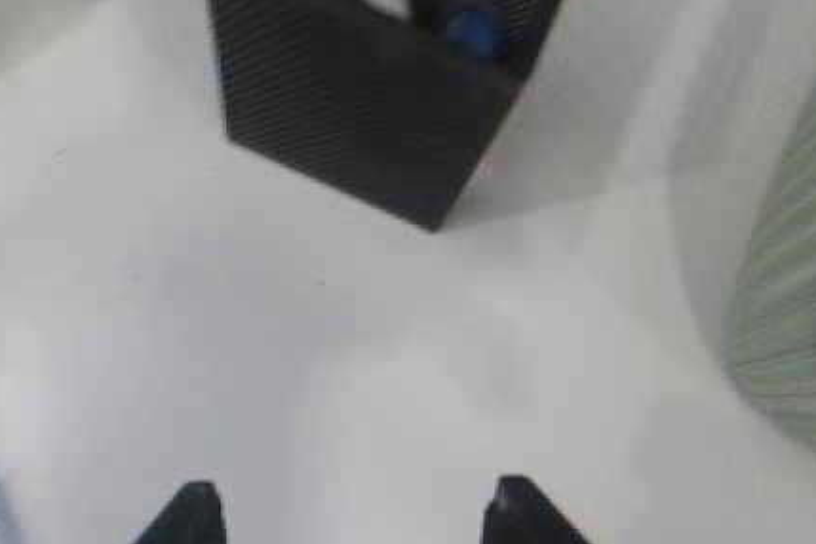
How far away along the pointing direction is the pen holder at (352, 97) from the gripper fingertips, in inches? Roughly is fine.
The pen holder at (352, 97): 5 inches.
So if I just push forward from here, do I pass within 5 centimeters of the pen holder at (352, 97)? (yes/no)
yes
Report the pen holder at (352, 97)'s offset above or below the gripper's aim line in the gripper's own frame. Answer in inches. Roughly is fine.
Move the gripper 1 inch up.
